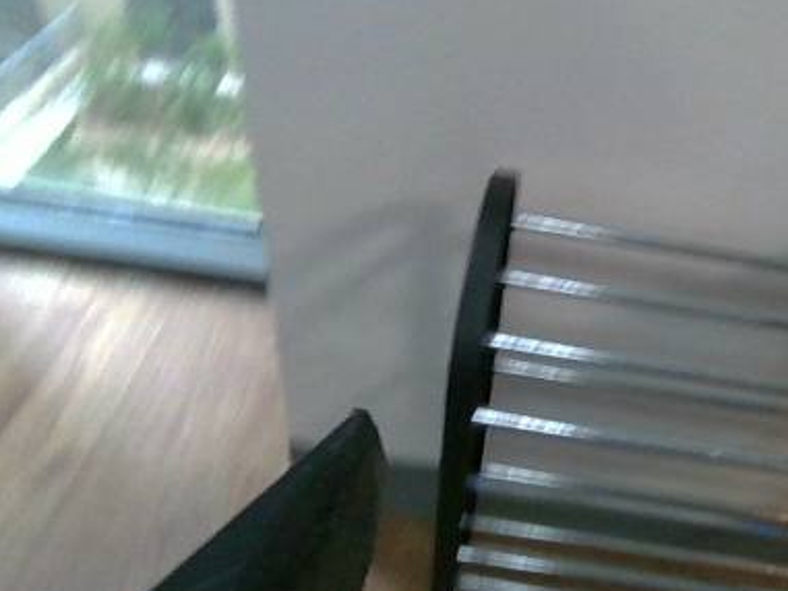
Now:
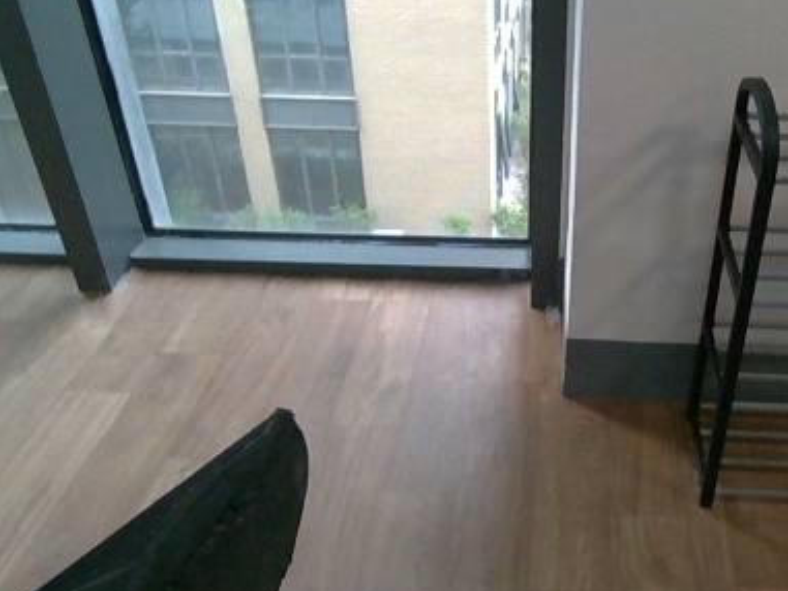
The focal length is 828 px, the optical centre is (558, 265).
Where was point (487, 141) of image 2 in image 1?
hidden
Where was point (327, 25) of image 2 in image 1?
out of view
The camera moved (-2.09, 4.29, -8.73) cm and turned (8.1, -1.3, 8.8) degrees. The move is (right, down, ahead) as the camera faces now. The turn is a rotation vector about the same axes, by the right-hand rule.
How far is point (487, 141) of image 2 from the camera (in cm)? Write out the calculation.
In image 1: hidden, so can't triangulate
Depth: about 141.7 cm
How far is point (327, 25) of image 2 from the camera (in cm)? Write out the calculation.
In image 1: out of view, so can't triangulate
Depth: about 132.0 cm
